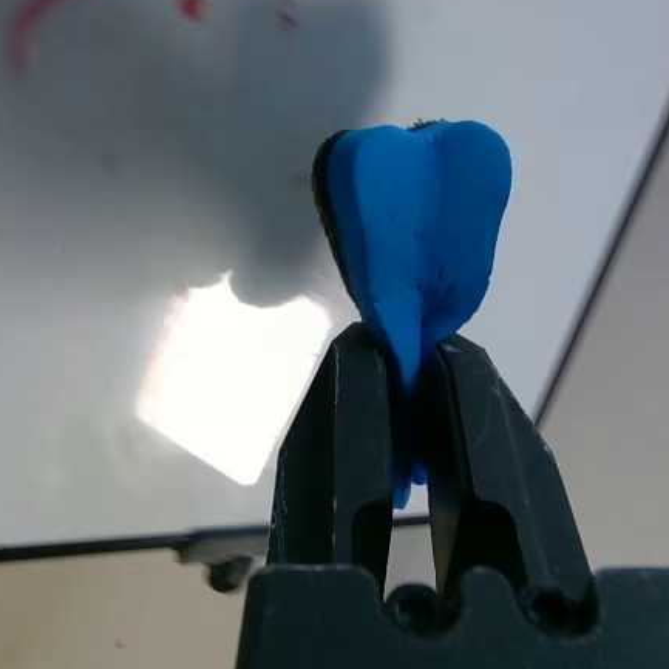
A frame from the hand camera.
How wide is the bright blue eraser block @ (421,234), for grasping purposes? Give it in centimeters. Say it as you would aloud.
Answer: three centimetres
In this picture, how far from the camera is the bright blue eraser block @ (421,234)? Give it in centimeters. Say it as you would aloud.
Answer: eleven centimetres
